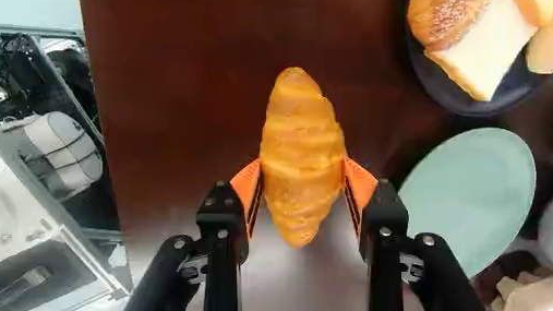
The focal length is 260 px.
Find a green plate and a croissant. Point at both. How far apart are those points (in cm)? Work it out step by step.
Green plate: at (468, 194), depth ≈ 38.6 cm
Croissant: at (303, 148), depth ≈ 17.0 cm
Gap in the image plane ≈ 26.0 cm
Depth gap = 38.6 - 17.0 = 21.6 cm
Distance = √(gap in the image plane² + depth gap²) = √(26.0² + 21.6²) = 33.8 cm
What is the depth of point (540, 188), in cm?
44.0
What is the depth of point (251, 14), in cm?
24.3
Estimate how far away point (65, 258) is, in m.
0.48
